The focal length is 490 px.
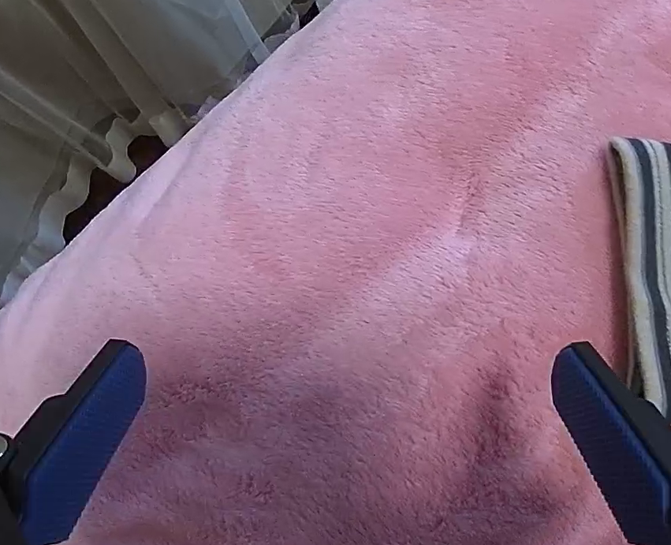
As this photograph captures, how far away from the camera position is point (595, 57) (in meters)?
0.141

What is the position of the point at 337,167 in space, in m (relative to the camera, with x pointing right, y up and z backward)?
(0.000, 0.032, -0.149)

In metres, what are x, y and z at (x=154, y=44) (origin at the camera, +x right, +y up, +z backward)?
(-0.204, 0.246, -0.471)

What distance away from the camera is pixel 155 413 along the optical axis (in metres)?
0.147

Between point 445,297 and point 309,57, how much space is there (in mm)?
95

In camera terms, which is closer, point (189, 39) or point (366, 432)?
point (366, 432)

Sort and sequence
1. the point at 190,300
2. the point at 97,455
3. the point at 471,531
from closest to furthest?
the point at 97,455 → the point at 471,531 → the point at 190,300

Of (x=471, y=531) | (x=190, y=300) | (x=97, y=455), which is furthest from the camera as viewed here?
(x=190, y=300)

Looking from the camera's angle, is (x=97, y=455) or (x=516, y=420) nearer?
(x=97, y=455)

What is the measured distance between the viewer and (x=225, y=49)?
20.73 inches

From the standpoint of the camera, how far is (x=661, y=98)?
0.443ft

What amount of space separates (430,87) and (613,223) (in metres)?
0.074

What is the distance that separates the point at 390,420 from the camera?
134 millimetres

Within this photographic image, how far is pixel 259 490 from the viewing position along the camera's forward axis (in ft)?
0.449

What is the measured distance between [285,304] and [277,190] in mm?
36

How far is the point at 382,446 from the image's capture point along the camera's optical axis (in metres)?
0.133

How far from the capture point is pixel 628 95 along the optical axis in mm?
137

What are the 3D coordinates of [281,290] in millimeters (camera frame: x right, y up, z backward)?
(-16, -6, -147)

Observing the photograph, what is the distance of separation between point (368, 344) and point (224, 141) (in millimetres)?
84

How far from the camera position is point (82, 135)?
56.9cm

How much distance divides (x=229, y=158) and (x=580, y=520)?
0.163 metres

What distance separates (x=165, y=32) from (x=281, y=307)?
44.9 cm

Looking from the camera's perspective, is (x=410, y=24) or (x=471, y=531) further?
(x=410, y=24)
